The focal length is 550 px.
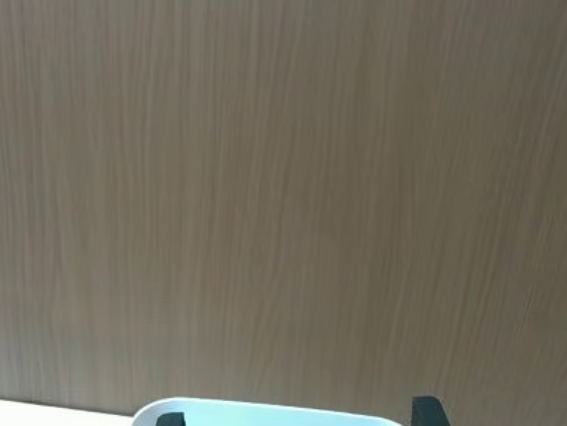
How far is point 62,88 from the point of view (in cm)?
42.8

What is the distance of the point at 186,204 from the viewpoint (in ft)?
1.473

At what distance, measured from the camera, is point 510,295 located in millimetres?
448

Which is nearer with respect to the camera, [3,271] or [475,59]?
[475,59]

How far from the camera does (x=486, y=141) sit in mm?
412

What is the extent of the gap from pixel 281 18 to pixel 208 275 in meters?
0.212

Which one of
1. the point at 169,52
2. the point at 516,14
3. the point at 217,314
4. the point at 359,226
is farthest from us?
the point at 217,314

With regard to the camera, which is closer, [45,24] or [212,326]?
[45,24]

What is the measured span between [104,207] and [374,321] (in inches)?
9.73

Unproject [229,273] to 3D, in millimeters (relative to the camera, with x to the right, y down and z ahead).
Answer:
(-46, 51, 465)

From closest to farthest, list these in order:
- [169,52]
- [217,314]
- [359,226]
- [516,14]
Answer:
[516,14]
[169,52]
[359,226]
[217,314]

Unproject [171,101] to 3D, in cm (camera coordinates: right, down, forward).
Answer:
(-8.5, -8.4, 42.4)

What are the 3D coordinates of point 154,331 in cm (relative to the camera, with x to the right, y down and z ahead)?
(-11.6, 10.7, 49.0)

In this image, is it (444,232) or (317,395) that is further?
(317,395)

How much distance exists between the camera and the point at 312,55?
40.4 cm

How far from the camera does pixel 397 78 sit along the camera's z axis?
1.324 feet

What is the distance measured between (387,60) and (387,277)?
0.561 feet

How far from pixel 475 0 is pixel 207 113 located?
0.205m

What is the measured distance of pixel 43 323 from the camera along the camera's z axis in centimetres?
49.8

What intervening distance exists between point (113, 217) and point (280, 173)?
0.144 metres

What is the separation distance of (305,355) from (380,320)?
7.5cm

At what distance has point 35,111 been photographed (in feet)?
1.429

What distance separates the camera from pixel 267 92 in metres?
0.415
